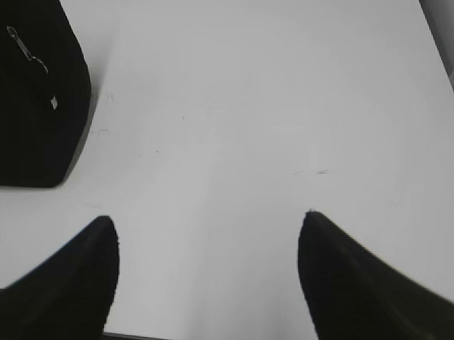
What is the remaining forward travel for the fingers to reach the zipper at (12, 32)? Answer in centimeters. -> 23.6 cm
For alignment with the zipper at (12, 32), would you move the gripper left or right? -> left
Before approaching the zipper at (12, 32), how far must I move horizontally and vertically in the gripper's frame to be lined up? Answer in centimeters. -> 16.1 cm to the left, 4.7 cm up
